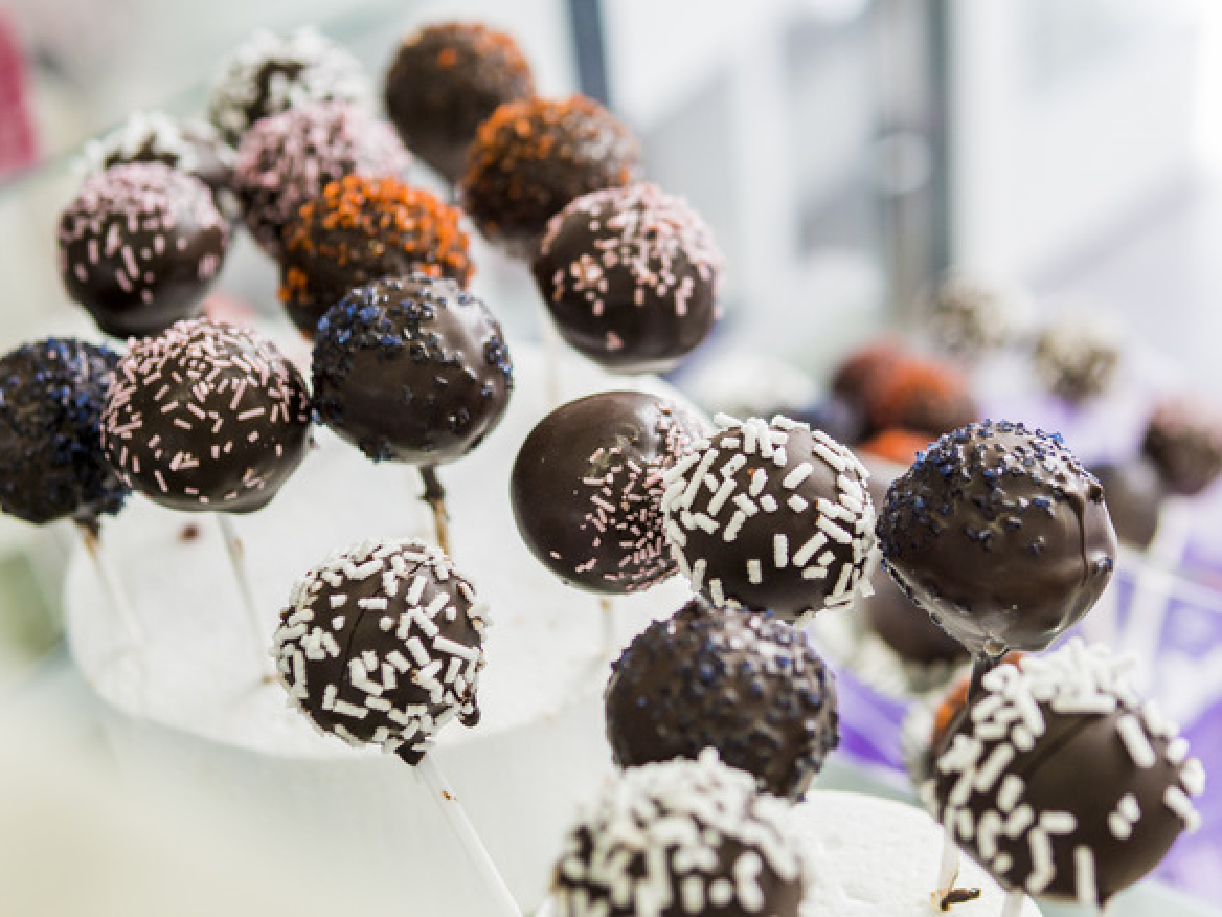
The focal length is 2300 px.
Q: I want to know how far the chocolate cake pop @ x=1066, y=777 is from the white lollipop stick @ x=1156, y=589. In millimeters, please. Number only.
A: 195
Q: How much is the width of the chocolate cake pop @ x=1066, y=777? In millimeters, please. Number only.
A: 41
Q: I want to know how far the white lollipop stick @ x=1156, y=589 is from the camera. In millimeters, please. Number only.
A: 566
